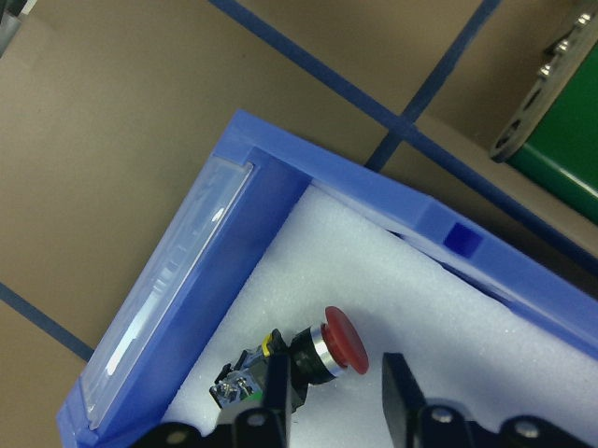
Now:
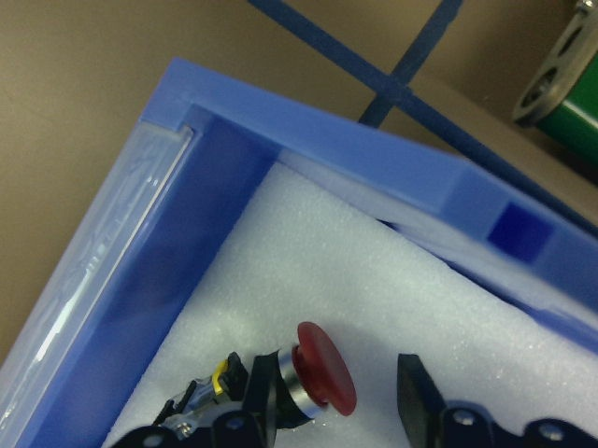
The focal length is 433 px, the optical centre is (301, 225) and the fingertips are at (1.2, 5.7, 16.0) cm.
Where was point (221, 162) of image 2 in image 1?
[271, 187]
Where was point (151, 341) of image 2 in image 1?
[213, 320]
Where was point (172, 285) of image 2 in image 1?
[229, 279]
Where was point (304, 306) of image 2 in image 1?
[329, 295]
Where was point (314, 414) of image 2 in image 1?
[337, 373]
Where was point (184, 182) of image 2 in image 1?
[245, 203]
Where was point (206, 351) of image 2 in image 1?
[255, 328]
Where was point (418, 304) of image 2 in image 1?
[418, 296]
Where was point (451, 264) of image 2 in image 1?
[444, 265]
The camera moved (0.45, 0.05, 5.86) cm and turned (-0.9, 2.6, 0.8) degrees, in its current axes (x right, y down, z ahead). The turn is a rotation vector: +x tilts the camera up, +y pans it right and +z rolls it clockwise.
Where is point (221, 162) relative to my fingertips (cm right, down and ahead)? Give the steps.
Same point in image 1: (271, 187)
Lens distortion: small
Corrected for the turn = (271, 187) rotated by (0.9, -2.6, -0.8) degrees = (251, 181)
Disparity in x = 251 - 221 = 30 px
Pixels from centre = 251 - 301 = -50 px
Depth = (focal length * move right - pixels from centre * move ahead) / disparity = (433 * 0.45 - (-50) * 5.86) / 30 = (194.85 - (-293)) / 30 = 487.85 / 30 = 16.3 cm
Right of the camera = (x - centre x) * depth / focal length = (221 - 301) * 16.3 / 433 = -3.0 cm
Down from the camera = (y - centre y) * depth / focal length = (162 - 225) * 16.3 / 433 = -2.4 cm
From the fingertips = (right, down, depth) - fingertips = (-3.0, -2.4, 16.3) - (1.2, 5.7, 16.0) = (-4.2, -8.1, 0.3) cm
Between the fingers? no
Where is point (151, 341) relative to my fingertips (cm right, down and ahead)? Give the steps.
Same point in image 1: (213, 320)
Lens distortion: small
Corrected for the turn = (213, 320) rotated by (0.9, -2.6, -0.8) degrees = (194, 315)
Disparity in x = 194 - 151 = 43 px
Pixels from centre = 194 - 301 = -107 px
Depth = (focal length * move right - pixels from centre * move ahead) / disparity = (433 * 0.45 - (-107) * 5.86) / 43 = (194.85 - (-627.02)) / 43 = 821.87 / 43 = 19.1 cm
Right of the camera = (x - centre x) * depth / focal length = (151 - 301) * 19.1 / 433 = -6.6 cm
Down from the camera = (y - centre y) * depth / focal length = (341 - 225) * 19.1 / 433 = 5.1 cm
From the fingertips = (right, down, depth) - fingertips = (-6.6, 5.1, 19.1) - (1.2, 5.7, 16.0) = (-7.8, -0.6, 3.1) cm
Between the fingers? no
